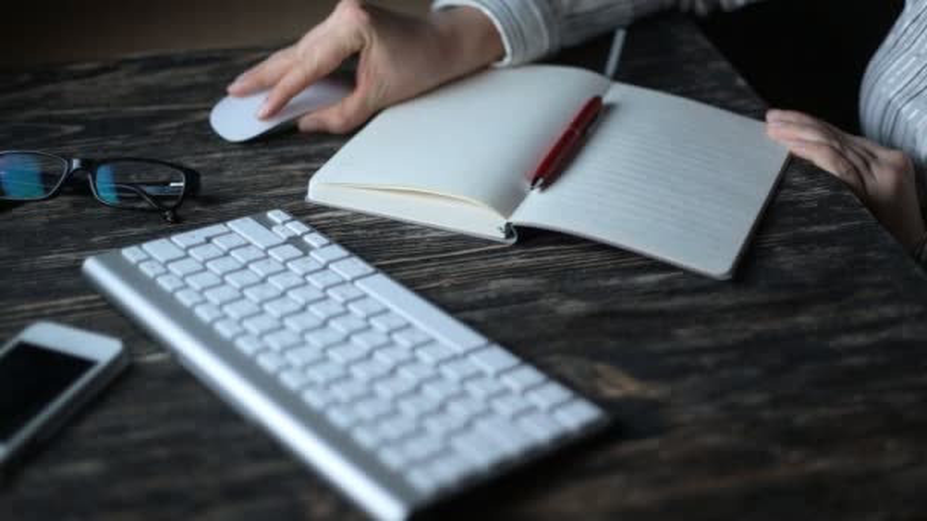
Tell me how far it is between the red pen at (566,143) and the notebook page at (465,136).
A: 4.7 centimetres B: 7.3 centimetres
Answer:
B
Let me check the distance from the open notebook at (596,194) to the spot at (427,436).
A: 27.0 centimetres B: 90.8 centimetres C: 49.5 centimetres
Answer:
A
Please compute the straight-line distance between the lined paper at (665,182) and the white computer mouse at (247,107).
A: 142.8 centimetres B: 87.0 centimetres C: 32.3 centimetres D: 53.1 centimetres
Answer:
C
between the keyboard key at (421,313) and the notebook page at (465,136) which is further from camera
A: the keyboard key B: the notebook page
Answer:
B
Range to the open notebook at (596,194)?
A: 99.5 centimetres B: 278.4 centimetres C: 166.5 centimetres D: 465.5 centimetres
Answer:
A
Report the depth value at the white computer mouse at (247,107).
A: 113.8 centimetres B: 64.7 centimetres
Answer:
A
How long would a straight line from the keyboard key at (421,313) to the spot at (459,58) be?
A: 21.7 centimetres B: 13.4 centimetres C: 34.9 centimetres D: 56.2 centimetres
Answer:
C
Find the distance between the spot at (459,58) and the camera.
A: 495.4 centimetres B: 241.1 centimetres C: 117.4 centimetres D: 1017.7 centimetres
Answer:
C
